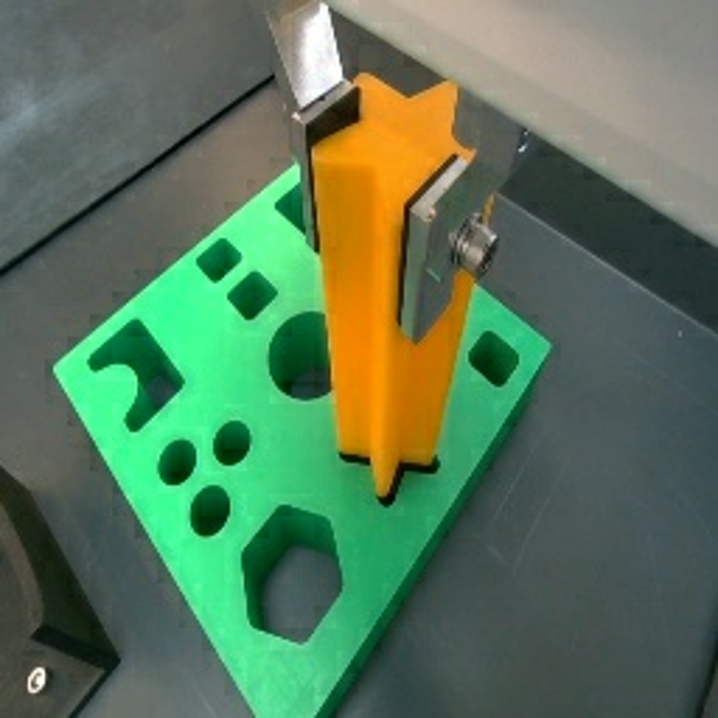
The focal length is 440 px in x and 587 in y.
| distance from camera to the point at (136, 164) | 43.8 cm |
| the point at (396, 239)-to-point at (643, 422) depth gap | 18.9 cm |
| depth at the point at (321, 329) | 30.5 cm |
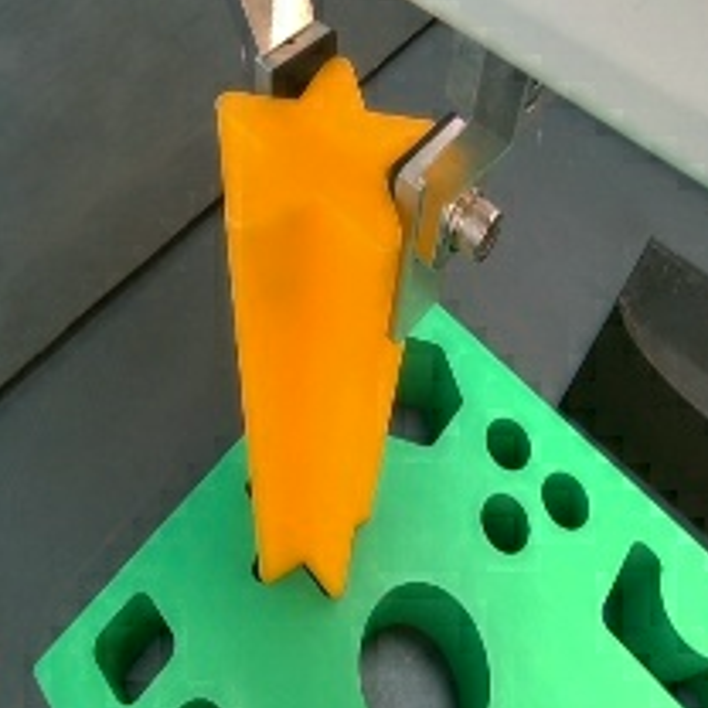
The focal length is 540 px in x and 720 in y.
| distance from camera to the point at (209, 410) | 31.3 cm |
| the point at (284, 243)-to-point at (161, 304) depth gap | 23.3 cm |
| depth at the point at (294, 410) | 15.1 cm |
